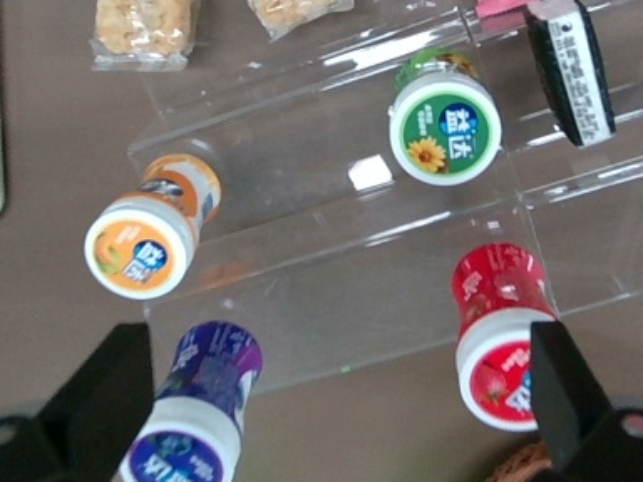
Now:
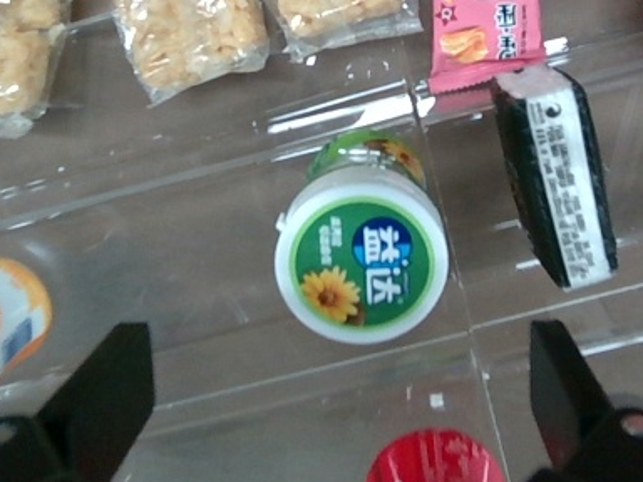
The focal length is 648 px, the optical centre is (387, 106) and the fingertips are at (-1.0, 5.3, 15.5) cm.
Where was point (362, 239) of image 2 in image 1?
[445, 118]
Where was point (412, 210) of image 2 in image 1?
[476, 97]
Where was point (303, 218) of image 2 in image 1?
[407, 107]
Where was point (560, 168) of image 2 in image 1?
[573, 65]
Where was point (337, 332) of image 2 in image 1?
[432, 178]
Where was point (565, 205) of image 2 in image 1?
[577, 90]
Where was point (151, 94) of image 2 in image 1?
[270, 32]
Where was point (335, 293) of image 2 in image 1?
[430, 153]
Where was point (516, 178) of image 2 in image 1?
[543, 74]
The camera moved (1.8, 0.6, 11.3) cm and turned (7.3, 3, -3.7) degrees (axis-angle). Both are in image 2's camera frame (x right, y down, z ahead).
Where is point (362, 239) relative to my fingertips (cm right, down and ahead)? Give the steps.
In image 1: (445, 118)
Lens distortion: small
With the camera's turn undone = (445, 118) rotated by (-7.3, -3, 3.7) degrees = (408, 204)
Disparity in x = 408 − 362 = 46 px
Pixels from centre = 408 − 387 = 21 px
Depth = (focal length × move right − pixels from centre × move ahead) ÷ disparity = (648 × 1.8 − 21 × 11.3) ÷ 46 = (1166.4 − 237.3) ÷ 46 = 929.1 ÷ 46 = 20.2 cm
Right of the camera = (x − centre x) × depth ÷ focal length = (362 − 387) × 20.2 ÷ 648 = -0.8 cm
Down from the camera = (y − centre y) × depth ÷ focal length = (239 − 106) × 20.2 ÷ 648 = 4.1 cm
From the fingertips = (right, down, depth) − fingertips = (-0.8, 4.1, 20.2) − (-1.0, 5.3, 15.5) = (0.2, -1.2, 4.7) cm
Is that point where the fingertips would close? no
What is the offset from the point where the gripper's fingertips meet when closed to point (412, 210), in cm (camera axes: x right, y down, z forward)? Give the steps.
In image 1: (476, 97)
Lens distortion: small
With the camera's turn undone = (476, 97) rotated by (-7.3, -3, 3.7) degrees = (440, 184)
Disparity in x = 440 − 412 = 28 px
Pixels from centre = 440 − 387 = 53 px
Depth = (focal length × move right − pixels from centre × move ahead) ÷ disparity = (648 × 1.8 − 53 × 11.3) ÷ 28 = (1166.4 − 598.9) ÷ 28 = 567.5 ÷ 28 = 20.3 cm
Right of the camera = (x − centre x) × depth ÷ focal length = (412 − 387) × 20.3 ÷ 648 = 0.8 cm
Down from the camera = (y − centre y) × depth ÷ focal length = (210 − 106) × 20.3 ÷ 648 = 3.3 cm
From the fingertips = (right, down, depth) − fingertips = (0.8, 3.3, 20.3) − (-1.0, 5.3, 15.5) = (1.8, -2.0, 4.8) cm
Is that point where the fingertips would close? no
